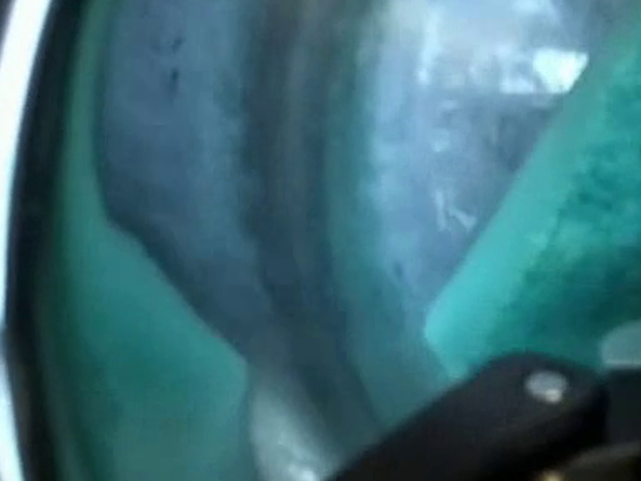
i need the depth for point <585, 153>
16.0 centimeters
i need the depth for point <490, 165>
18.1 centimeters
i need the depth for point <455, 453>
11.0 centimeters
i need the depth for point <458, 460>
10.9 centimeters
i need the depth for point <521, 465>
11.0 centimeters
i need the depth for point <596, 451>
11.7 centimeters
